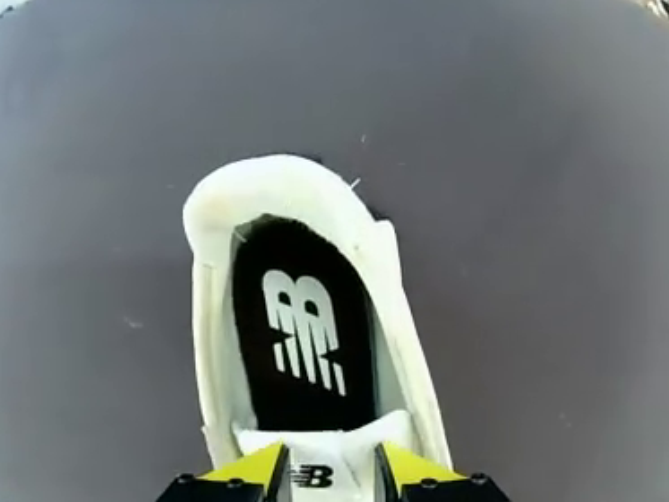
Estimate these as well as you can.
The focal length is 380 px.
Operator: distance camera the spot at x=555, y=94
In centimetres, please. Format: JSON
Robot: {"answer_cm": 22.1}
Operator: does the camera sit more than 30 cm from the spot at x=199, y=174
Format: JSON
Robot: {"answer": false}
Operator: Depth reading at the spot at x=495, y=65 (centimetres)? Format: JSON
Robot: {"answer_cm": 22.4}
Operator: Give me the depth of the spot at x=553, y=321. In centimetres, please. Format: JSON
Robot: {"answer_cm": 20.0}
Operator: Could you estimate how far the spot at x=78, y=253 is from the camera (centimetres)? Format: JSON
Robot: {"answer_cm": 21.2}
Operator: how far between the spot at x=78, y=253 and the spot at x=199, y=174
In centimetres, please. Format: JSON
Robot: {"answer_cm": 10.1}
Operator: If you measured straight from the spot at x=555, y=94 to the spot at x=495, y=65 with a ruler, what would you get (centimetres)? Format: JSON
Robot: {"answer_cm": 4.7}
